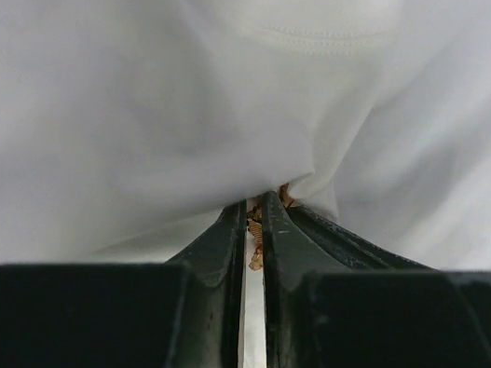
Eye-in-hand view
Find the left/right offset of the unheld white fabric T-shirt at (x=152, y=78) relative to the tips of the gripper. [mm] Answer in JSON. Use signs: + is right. -> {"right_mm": -32}
What is the projected distance from the fingertips to the unheld white fabric T-shirt along the approach direction in mm? Answer in JSON. -> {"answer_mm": 10}
